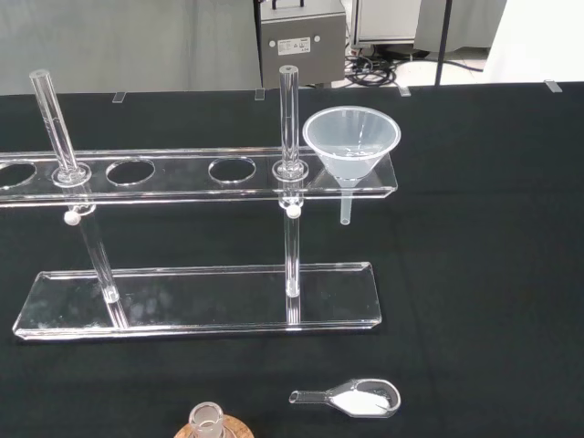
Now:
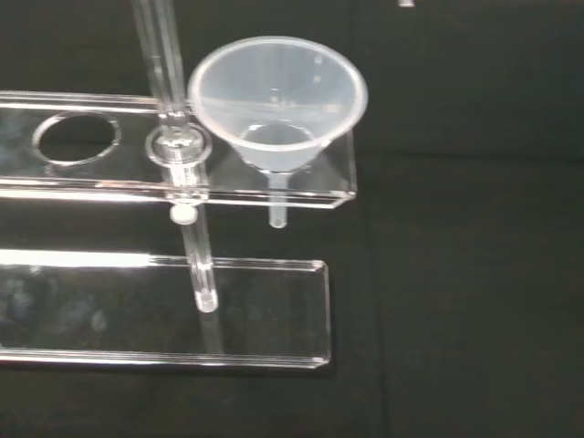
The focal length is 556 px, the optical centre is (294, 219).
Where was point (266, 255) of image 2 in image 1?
[327, 262]
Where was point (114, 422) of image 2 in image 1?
[242, 365]
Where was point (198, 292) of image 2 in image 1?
[288, 280]
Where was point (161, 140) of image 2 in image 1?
[280, 167]
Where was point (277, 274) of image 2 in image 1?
[337, 273]
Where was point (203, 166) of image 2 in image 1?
[303, 182]
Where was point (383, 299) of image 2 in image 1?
[413, 285]
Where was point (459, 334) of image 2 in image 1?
[469, 303]
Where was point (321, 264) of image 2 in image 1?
[367, 264]
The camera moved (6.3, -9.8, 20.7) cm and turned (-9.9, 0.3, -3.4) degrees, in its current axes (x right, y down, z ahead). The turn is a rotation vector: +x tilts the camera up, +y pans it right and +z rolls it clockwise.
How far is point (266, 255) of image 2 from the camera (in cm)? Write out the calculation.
Match in image 1: (327, 262)
Lens distortion: small
Corrected for the turn = (327, 262) rotated by (9.9, -0.3, 3.4) degrees = (324, 168)
Shift in y = 168 - 255 = -87 px
Pixels from centre = 168 - 219 = -51 px
Depth = (focal length * move down - pixels from centre * move ahead) / shift = (556 * (-9.8) - (-51) * 20.7) / (-87) = (-5448.8 - (-1055.7)) / (-87) = -4393.1 / (-87) = 50.5 cm
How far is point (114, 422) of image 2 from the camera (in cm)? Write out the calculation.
Match in image 1: (242, 365)
Lens distortion: small
Corrected for the turn = (242, 365) rotated by (9.9, -0.3, 3.4) degrees = (235, 263)
Shift in y = 263 - 422 = -159 px
Pixels from centre = 263 - 219 = 44 px
Depth = (focal length * move down - pixels from centre * move ahead) / shift = (556 * (-9.8) - 44 * 20.7) / (-159) = (-5448.8 - 910.8) / (-159) = -6359.6 / (-159) = 40.0 cm
